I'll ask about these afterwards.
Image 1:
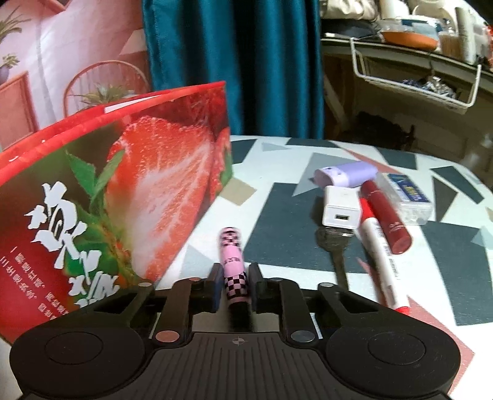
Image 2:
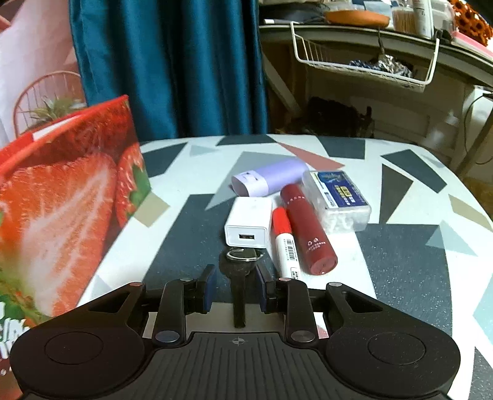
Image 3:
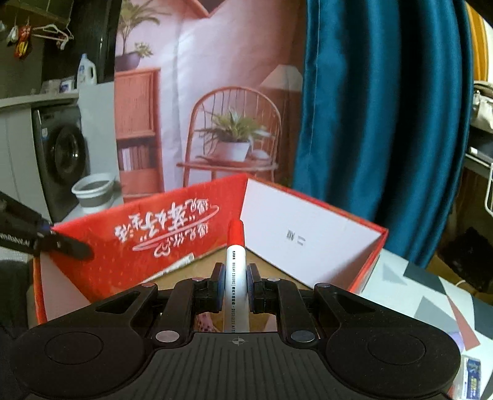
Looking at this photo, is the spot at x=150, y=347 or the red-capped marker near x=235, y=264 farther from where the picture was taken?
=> the red-capped marker near x=235, y=264
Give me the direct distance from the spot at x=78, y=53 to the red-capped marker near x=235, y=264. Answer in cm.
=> 237.8 cm
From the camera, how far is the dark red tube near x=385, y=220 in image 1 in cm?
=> 18.5 cm
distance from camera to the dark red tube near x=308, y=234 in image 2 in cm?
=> 17.8 cm
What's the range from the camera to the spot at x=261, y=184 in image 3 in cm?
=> 34.4 cm
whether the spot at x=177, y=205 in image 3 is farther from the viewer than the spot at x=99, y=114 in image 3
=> no
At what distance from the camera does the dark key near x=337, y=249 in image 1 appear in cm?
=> 18.5 cm
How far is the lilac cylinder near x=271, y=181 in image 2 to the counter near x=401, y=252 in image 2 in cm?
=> 15.7 cm
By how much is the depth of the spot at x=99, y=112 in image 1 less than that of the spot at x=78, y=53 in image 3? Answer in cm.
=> 101.0 cm
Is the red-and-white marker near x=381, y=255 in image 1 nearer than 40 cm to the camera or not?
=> yes
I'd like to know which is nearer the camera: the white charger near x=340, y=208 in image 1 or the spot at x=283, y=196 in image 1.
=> the white charger near x=340, y=208 in image 1
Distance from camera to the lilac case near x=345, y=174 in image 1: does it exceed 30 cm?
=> no
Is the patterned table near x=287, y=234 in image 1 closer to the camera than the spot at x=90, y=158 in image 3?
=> yes
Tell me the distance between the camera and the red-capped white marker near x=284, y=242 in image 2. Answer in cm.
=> 18.0 cm
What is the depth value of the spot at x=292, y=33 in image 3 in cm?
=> 79.1 cm
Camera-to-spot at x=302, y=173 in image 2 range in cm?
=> 24.9 cm
